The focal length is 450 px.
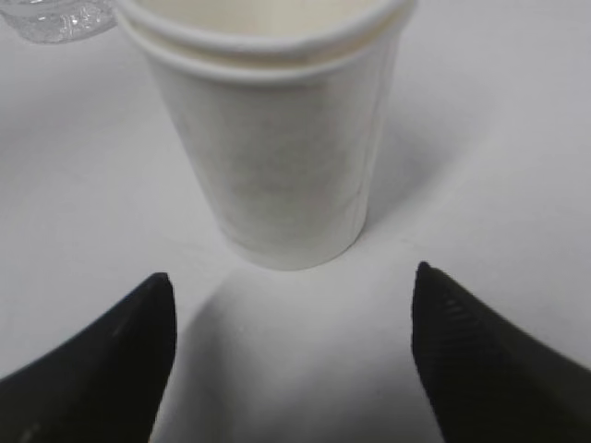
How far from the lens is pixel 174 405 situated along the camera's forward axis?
126 mm

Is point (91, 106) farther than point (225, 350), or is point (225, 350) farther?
point (91, 106)

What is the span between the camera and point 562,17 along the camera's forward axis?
240mm

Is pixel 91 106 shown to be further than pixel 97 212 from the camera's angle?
Yes

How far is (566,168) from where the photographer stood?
17.2 cm

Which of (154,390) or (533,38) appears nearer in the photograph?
(154,390)

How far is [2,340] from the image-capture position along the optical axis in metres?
0.142

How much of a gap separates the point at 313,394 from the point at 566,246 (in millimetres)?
95

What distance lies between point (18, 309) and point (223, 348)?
70 millimetres

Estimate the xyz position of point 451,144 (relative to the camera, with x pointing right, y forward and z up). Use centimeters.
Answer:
(6.2, 18.5, 2.5)

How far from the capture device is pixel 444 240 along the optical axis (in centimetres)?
15.4

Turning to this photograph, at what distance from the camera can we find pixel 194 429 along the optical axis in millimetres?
121

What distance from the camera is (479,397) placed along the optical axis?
8.4cm

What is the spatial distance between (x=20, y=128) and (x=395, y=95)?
17.3cm

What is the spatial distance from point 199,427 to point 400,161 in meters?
0.118

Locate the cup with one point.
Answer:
(277, 158)

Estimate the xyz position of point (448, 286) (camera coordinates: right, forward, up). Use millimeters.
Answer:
(35, 105, -19)

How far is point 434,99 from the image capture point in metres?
0.204
